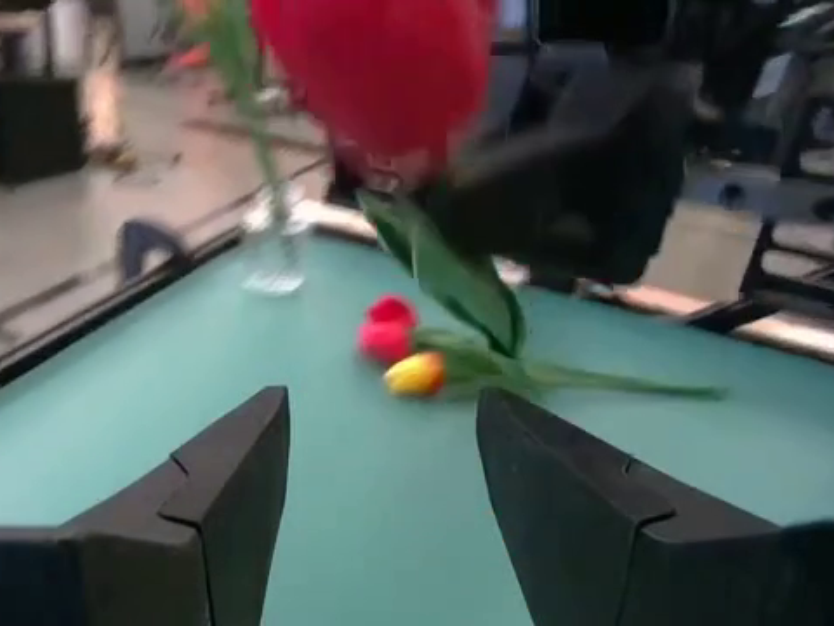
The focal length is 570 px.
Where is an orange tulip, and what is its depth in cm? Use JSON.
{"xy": [414, 376], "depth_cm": 45.3}
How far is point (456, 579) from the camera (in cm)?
31.3
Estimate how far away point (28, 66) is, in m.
3.526
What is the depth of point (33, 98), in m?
3.133
